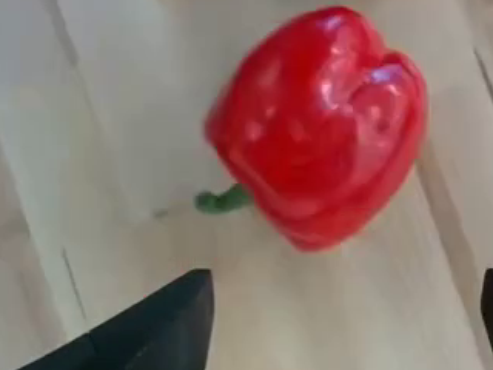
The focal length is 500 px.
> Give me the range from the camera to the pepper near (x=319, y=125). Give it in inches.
~6.3 inches
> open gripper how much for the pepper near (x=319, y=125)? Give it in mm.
~71 millimeters
